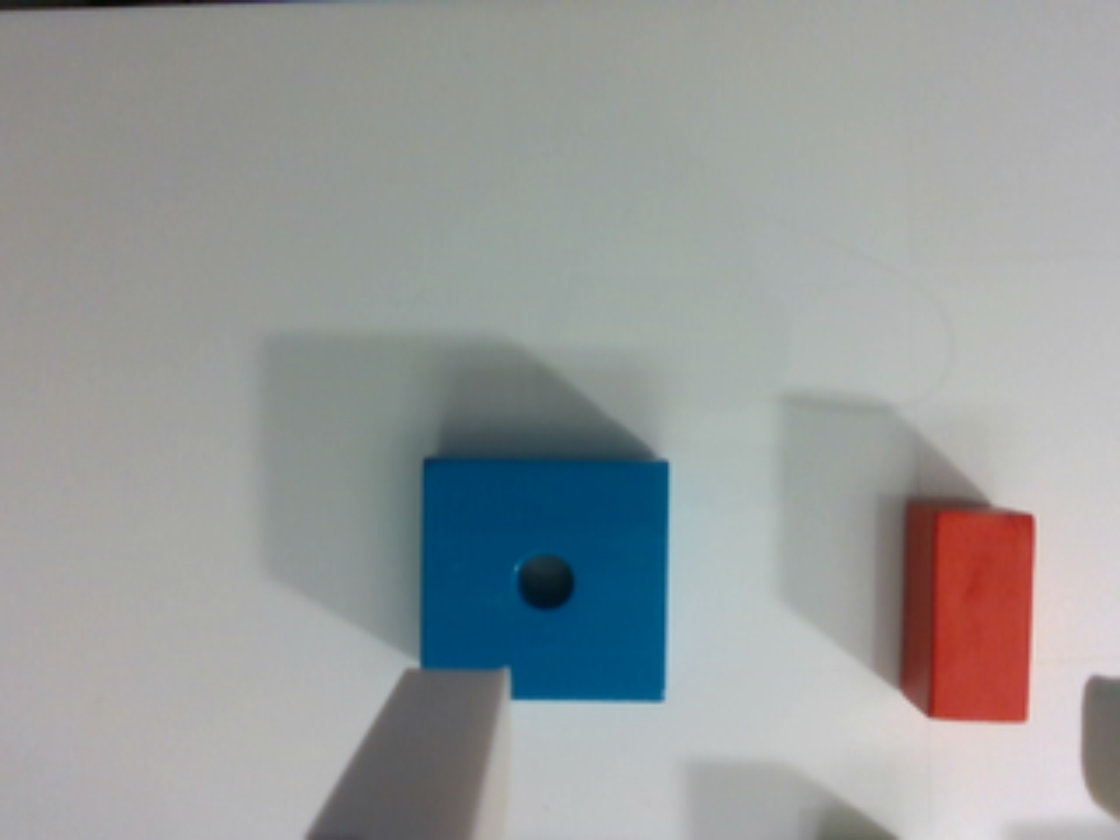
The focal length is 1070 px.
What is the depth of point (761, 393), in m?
0.331
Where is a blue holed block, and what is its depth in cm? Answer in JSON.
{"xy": [547, 551], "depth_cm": 30.4}
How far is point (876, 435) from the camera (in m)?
0.331
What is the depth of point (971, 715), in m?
0.306
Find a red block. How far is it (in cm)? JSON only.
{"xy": [971, 554], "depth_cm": 30.3}
